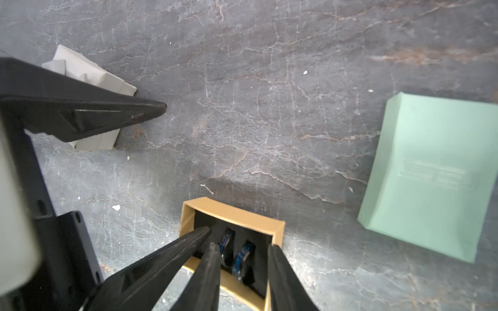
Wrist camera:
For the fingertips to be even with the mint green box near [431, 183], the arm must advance 2.0 cm.
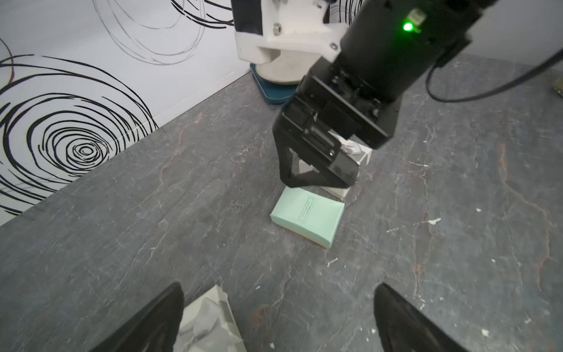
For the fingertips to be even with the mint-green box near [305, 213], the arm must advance 13.6 cm.
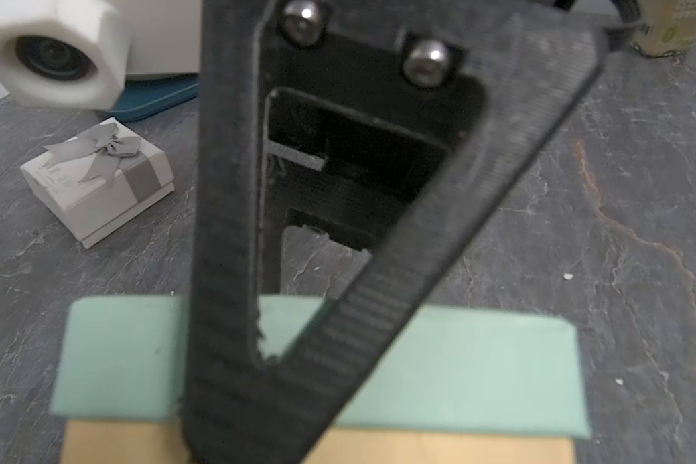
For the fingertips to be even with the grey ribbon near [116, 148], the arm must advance 23.5 cm.
